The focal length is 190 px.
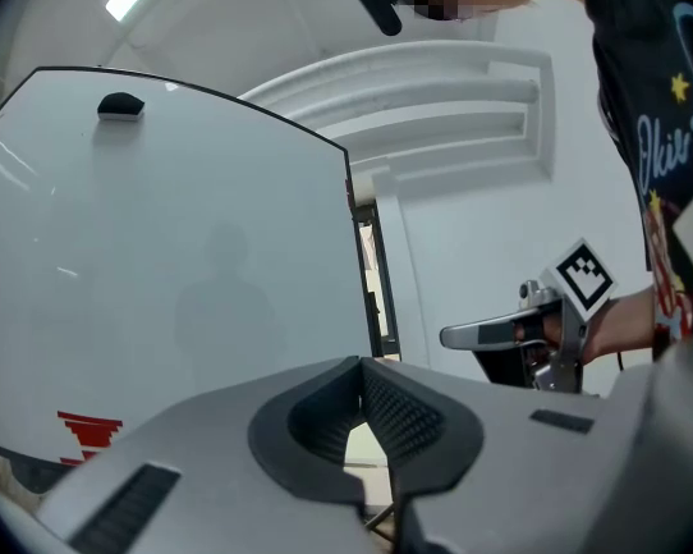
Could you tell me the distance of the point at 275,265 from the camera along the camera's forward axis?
0.423 m

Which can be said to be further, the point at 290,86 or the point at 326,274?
the point at 290,86

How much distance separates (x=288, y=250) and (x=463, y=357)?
0.833m

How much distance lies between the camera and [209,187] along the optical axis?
1.148ft

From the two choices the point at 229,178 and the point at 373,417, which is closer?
the point at 373,417

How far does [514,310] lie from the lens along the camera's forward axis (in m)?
0.706

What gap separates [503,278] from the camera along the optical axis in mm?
741

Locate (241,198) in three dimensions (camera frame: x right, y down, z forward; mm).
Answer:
(-245, -175, 395)

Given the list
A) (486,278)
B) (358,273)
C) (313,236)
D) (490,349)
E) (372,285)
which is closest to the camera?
(490,349)

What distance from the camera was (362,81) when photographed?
2.081ft

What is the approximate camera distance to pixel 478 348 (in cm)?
16.9

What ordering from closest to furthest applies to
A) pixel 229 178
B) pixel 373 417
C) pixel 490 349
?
pixel 373 417 → pixel 490 349 → pixel 229 178

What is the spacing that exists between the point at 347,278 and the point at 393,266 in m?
0.372

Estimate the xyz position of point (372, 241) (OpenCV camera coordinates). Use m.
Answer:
(0.170, -0.233, 1.227)

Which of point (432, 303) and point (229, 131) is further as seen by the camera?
point (432, 303)

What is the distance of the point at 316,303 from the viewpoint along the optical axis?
46.8 centimetres

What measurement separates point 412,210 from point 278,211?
698 mm

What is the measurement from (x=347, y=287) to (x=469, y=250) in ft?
2.140

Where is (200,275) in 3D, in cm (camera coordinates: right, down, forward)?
(-27.5, 0.2, 31.8)

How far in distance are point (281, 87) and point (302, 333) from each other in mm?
986

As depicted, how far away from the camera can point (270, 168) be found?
459mm

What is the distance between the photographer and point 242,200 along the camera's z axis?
15.62 inches

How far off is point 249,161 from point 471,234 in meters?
0.941
